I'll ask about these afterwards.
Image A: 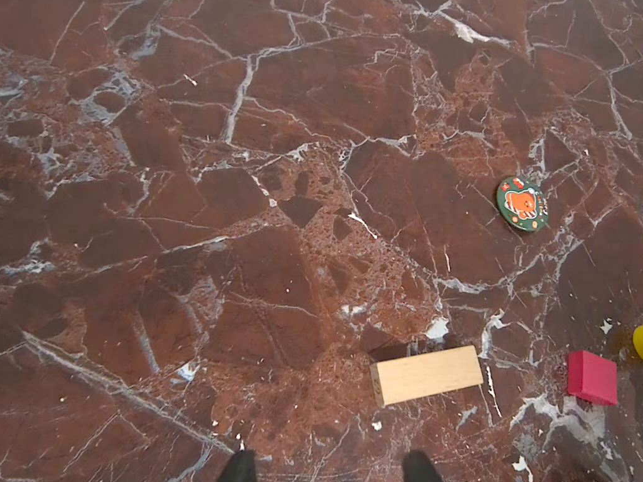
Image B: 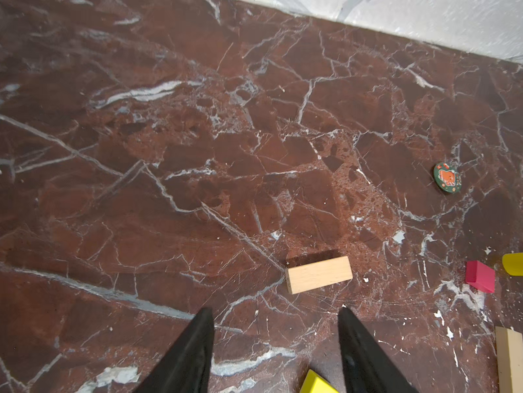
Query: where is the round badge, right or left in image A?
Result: right
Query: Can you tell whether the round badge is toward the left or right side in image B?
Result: right
